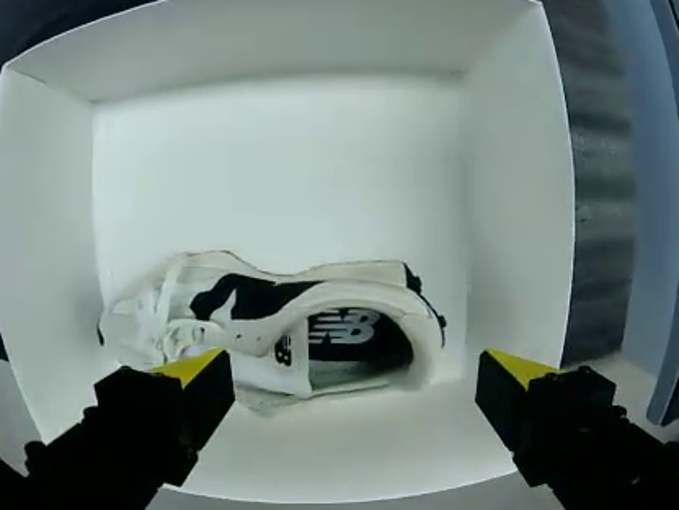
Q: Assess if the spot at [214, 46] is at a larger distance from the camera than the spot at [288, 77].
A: no
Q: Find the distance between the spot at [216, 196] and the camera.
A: 28.5 cm
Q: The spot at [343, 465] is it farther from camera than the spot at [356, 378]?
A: no
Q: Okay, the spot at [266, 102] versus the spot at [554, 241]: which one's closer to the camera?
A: the spot at [554, 241]
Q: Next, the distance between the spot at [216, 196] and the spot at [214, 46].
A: 12.9 cm
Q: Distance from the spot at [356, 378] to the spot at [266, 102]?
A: 23.7 cm
